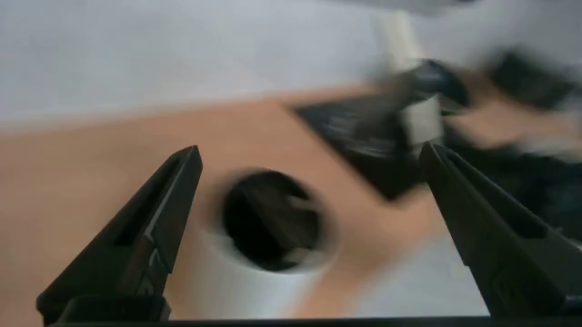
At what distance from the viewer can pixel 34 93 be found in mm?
523

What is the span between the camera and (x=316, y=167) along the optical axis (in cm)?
60.3

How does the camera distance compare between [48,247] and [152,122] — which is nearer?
[48,247]

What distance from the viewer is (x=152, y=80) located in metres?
0.624

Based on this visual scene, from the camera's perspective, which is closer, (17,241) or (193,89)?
(17,241)

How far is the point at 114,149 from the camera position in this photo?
54.0 cm

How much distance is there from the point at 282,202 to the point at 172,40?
43.5 cm

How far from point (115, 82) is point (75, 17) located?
140 millimetres

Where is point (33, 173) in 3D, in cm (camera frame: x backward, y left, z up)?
(-44.9, 39.7, -1.3)

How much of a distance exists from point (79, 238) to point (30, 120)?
0.272 m

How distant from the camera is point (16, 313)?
33.1 cm

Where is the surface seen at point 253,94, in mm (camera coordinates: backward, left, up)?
(-675, 84, 165)

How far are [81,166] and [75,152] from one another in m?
0.036

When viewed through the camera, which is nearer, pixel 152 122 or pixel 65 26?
pixel 65 26

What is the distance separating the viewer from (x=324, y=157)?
0.607 meters

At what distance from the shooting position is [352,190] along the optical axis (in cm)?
57.6

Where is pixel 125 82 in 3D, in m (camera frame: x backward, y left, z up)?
(-0.600, 0.338, 0.172)

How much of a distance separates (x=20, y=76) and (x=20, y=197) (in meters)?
0.221

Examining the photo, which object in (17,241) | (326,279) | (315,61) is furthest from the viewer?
(315,61)

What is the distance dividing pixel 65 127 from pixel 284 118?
424 millimetres

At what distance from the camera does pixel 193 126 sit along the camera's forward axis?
0.640m

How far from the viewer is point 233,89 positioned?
2.167 ft

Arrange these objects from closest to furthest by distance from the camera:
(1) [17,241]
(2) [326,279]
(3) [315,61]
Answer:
1. (1) [17,241]
2. (2) [326,279]
3. (3) [315,61]
